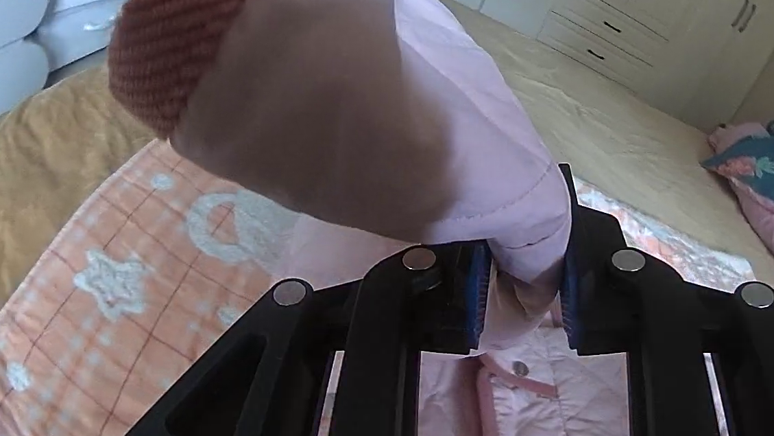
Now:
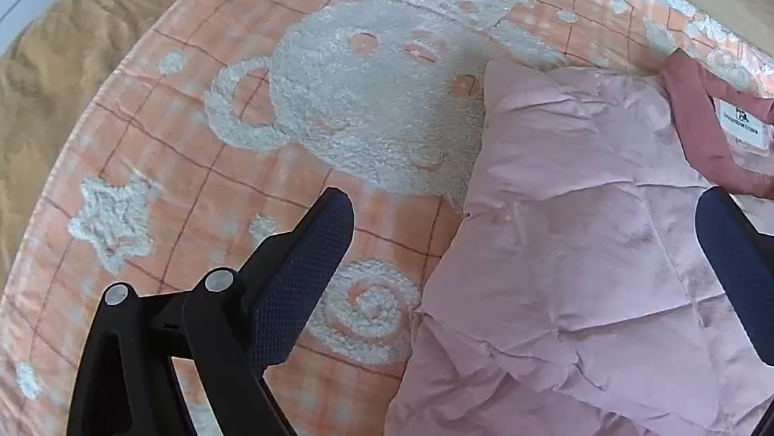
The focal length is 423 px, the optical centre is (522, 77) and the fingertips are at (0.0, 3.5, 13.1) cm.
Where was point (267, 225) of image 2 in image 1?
[230, 311]
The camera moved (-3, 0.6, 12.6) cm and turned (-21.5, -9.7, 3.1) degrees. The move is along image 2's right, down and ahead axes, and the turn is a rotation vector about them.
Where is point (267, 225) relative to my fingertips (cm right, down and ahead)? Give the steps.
Match in image 1: (230, 311)
Lens distortion: too large to triangulate
Depth ~ 20.0 cm
Right of the camera ~ -14.7 cm
Down from the camera ~ 8.5 cm
From the fingertips = (right, down, depth) - fingertips = (-14.7, 8.5, 20.0) - (0.0, 3.5, 13.1) = (-14.7, 5.0, 6.9) cm
Would closing now pinch that exact spot? no
